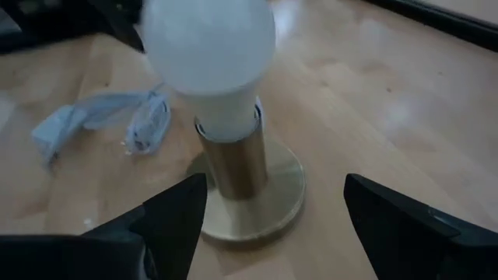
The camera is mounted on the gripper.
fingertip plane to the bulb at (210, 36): 1.3 cm.
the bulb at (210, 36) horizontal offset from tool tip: Left by 2.7 cm.
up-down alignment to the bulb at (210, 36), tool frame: Up by 5.9 cm.
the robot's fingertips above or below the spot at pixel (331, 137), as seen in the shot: Below.
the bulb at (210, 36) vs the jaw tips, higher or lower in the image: Higher.
